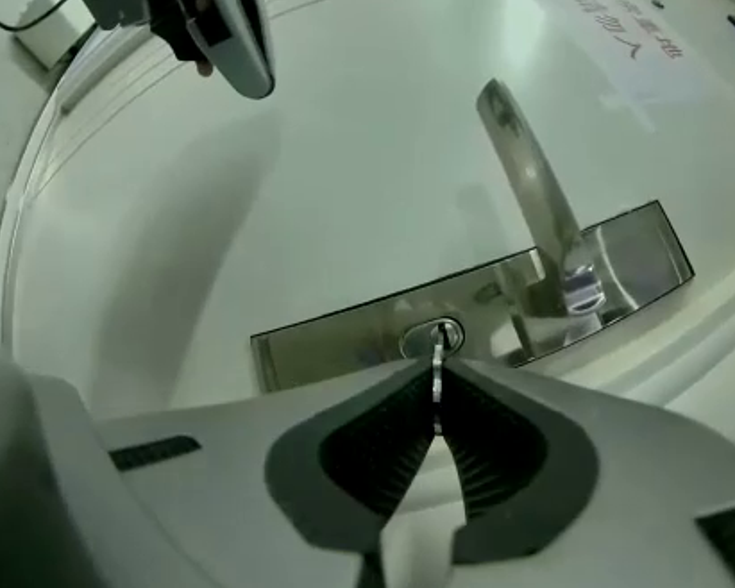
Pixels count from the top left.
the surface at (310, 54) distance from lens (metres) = 0.250
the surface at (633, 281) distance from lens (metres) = 0.136
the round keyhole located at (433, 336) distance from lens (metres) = 0.172
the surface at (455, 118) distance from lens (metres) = 0.190
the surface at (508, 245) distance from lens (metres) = 0.171
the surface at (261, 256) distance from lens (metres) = 0.224
